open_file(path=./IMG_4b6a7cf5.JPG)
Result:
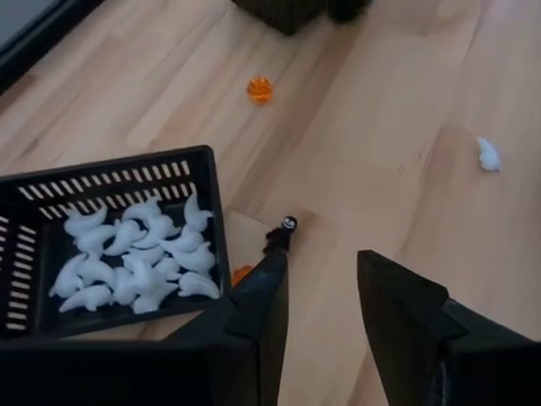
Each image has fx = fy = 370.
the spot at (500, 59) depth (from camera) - 37 centimeters
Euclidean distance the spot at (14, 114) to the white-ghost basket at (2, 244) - 15 centimeters
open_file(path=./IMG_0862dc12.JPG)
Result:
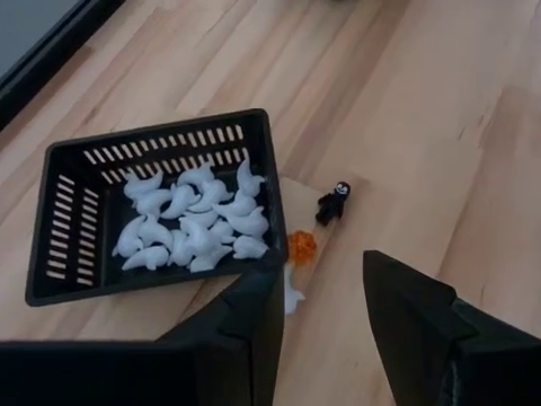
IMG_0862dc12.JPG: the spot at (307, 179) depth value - 29 centimeters
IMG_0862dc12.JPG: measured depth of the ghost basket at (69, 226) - 26 centimeters
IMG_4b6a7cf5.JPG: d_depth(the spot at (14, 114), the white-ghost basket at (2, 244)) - 9 centimeters
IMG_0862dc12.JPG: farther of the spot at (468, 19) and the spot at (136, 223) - The spot at (468, 19)
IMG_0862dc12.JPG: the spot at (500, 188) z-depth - 27 centimeters
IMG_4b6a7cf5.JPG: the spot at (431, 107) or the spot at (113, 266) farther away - The spot at (431, 107)
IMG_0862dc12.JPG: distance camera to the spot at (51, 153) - 26 centimeters
